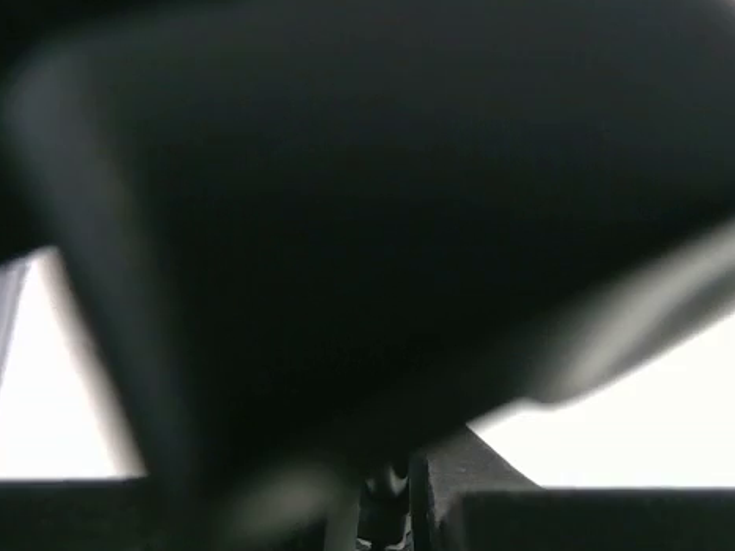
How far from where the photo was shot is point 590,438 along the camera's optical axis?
0.304m

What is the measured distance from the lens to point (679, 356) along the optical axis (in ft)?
1.003

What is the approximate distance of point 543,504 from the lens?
3.2 centimetres

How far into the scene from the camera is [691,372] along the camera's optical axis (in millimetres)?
300

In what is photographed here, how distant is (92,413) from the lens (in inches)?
16.51

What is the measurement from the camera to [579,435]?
1.004 feet

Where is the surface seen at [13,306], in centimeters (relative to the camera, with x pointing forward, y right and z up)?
(51.3, -28.4, -2.5)

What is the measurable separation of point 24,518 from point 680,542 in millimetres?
35

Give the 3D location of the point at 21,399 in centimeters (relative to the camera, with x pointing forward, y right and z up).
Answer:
(44.7, -24.4, -8.8)

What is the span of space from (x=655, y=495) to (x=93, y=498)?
0.101 ft

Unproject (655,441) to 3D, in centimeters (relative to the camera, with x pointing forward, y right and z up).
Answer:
(29.2, 14.3, -8.3)

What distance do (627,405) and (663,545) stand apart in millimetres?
303

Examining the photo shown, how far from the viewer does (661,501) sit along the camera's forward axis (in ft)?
0.105

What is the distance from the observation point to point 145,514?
0.117 feet

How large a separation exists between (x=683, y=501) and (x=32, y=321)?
518mm

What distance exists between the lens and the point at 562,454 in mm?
305
